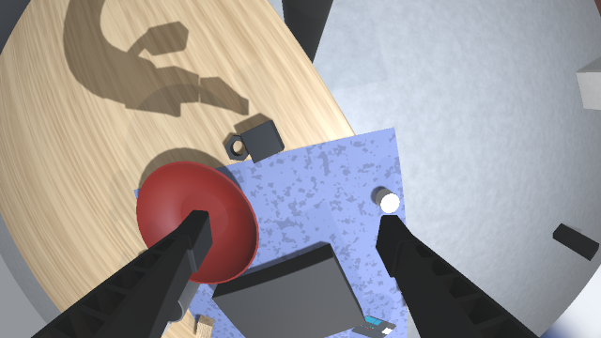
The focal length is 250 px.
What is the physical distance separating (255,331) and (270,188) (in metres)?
0.26

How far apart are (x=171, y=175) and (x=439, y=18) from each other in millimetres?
1596

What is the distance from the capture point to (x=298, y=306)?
0.35 meters

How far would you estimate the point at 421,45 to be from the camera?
1171 millimetres

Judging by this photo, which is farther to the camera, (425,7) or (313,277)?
(425,7)

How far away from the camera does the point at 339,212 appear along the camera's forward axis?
36.0 cm

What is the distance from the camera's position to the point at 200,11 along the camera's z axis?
0.961 feet

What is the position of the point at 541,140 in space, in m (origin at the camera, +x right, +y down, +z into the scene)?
(1.922, -0.228, 1.294)

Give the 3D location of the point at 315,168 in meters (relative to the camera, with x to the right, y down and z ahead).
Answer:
(0.022, -0.001, 0.345)

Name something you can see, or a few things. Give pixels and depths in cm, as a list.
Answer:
- block (263, 141): 29.5 cm
- card (375, 328): 41.6 cm
- box (292, 299): 34.5 cm
- nut (232, 150): 33.0 cm
- bowl (200, 192): 34.5 cm
- cap (387, 200): 33.0 cm

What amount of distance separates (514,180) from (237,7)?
6.608 feet

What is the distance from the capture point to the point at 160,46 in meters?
0.30

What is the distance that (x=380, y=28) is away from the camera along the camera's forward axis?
1.15 m

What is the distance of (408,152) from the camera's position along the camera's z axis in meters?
1.30

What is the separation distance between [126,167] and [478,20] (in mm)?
1924

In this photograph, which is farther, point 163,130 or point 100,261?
point 100,261

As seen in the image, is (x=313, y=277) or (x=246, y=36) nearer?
(x=246, y=36)

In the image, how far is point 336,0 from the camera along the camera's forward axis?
1.12m
